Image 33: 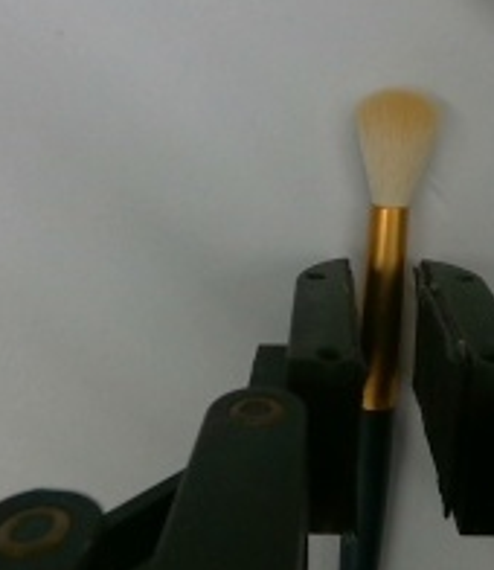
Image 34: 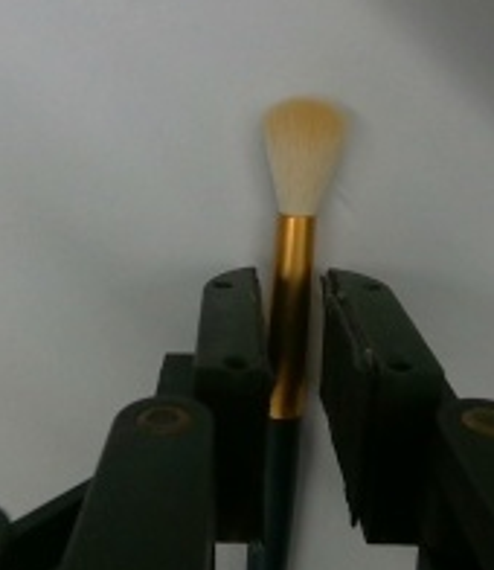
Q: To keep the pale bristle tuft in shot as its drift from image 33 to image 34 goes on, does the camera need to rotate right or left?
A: left
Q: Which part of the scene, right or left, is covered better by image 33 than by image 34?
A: left
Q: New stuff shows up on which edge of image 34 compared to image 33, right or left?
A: right
